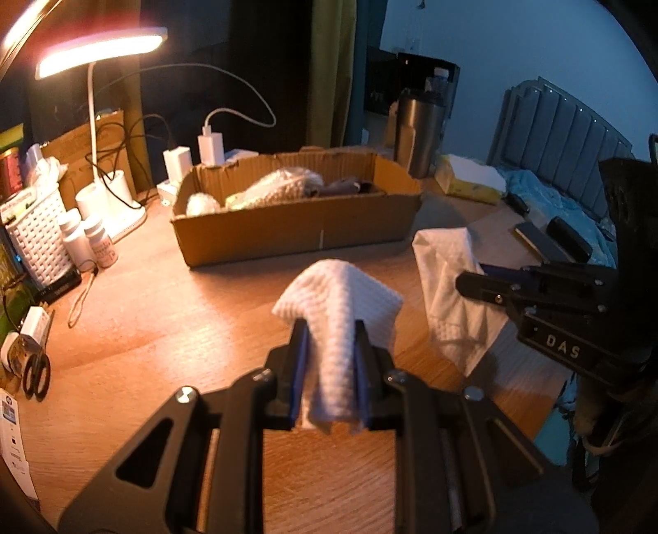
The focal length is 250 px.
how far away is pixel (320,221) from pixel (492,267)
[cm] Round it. ~16 centimetres
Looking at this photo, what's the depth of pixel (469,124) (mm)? ~1556 millimetres
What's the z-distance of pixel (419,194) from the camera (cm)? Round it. ~25 centimetres
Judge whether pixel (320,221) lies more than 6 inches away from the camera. Yes
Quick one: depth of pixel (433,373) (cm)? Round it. ~18 centimetres
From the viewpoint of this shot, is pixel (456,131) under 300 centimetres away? Yes
